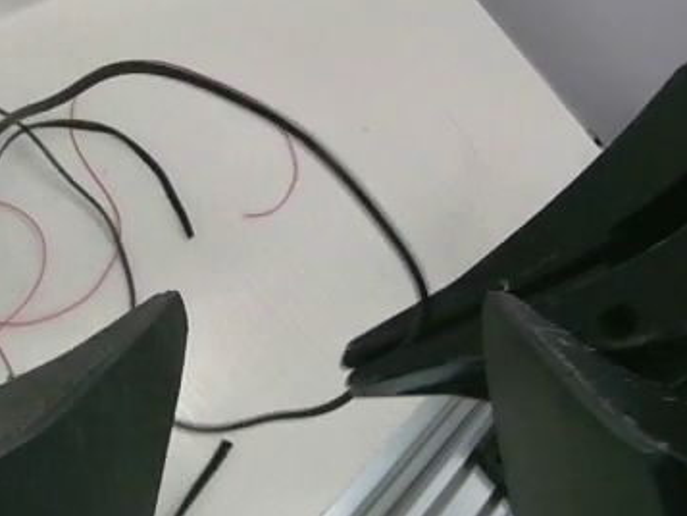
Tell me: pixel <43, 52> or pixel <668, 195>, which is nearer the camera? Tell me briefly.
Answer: Pixel <668, 195> is closer.
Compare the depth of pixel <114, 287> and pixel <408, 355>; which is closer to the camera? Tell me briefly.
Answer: Pixel <408, 355> is closer.
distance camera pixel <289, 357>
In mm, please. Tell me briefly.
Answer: Pixel <289, 357> sits about 507 mm away.
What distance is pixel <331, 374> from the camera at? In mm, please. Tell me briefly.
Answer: That's 517 mm.
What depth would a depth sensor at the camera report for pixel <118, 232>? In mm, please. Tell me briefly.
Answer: Its depth is about 482 mm.
